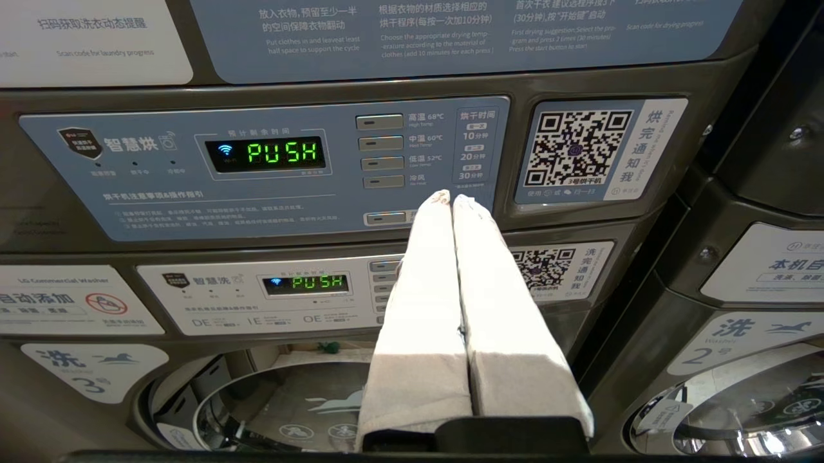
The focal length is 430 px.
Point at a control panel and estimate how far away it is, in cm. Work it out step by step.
Pixel: (257, 167)
Edge pixels: (65, 179), (499, 161)
Size in the image = √((499 - 65)² + (179 - 161)²) = 434 px
Physical size ≈ 28.0 cm
Depth = focal length · physical size / size in the image = 430 · 28.0 / 434 = 27.7 cm
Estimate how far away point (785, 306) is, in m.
0.445
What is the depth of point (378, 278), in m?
0.363
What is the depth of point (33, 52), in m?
0.209
